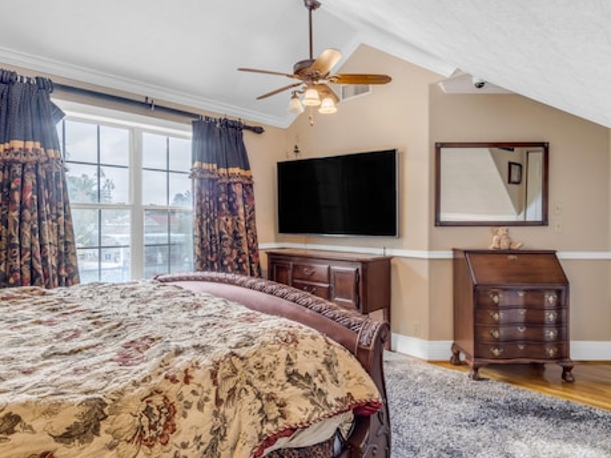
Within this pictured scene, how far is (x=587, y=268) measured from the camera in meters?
3.44

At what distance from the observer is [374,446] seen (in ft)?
4.69

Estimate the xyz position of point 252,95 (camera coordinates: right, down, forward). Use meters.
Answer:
(-0.57, -1.42, 4.11)

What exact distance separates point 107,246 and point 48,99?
4.14ft

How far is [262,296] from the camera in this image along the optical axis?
185 centimetres

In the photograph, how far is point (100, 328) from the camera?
4.70ft

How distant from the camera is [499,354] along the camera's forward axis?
304 centimetres

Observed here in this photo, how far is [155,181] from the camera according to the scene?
373cm

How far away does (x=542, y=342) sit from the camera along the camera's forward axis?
3027 mm

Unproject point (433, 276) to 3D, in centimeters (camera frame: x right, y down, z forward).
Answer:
(115, 42, 357)

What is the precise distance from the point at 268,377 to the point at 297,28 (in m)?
3.36

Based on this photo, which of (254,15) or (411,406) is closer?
(411,406)

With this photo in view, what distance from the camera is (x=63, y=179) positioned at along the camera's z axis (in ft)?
9.51

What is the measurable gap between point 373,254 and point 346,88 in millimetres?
1784

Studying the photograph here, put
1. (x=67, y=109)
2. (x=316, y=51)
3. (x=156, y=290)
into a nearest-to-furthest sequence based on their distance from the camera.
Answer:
(x=156, y=290)
(x=67, y=109)
(x=316, y=51)

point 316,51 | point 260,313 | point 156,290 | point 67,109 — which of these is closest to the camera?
point 260,313

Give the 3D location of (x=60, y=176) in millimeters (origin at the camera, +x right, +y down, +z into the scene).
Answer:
(-1839, -397, 2884)

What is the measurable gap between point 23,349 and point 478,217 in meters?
3.35

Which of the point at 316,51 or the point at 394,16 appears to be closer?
the point at 394,16

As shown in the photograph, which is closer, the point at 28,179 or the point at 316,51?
the point at 28,179

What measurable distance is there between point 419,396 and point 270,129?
3164mm

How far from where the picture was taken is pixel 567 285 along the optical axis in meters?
3.02

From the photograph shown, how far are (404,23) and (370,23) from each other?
0.90 m
